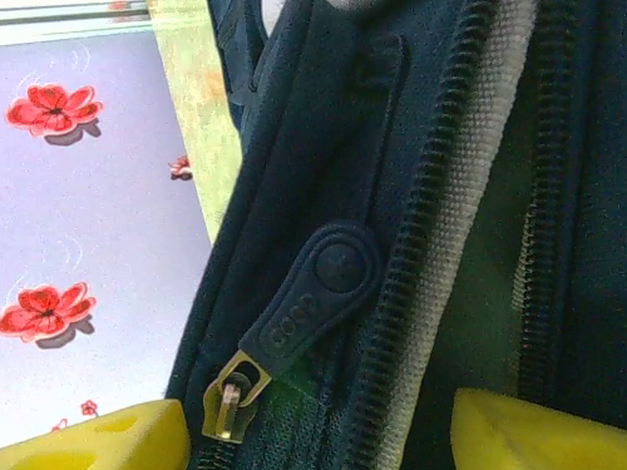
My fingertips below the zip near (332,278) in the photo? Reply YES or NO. YES.
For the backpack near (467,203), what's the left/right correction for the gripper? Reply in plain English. The off-center distance of the backpack near (467,203) from the gripper centerline is 22 millimetres right.
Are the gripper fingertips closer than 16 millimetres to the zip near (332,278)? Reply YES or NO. NO.
